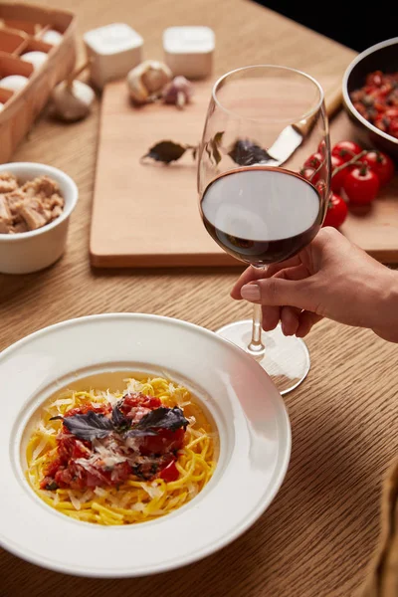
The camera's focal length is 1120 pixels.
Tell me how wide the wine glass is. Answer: 9.3 cm
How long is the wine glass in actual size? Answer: 23.2 cm
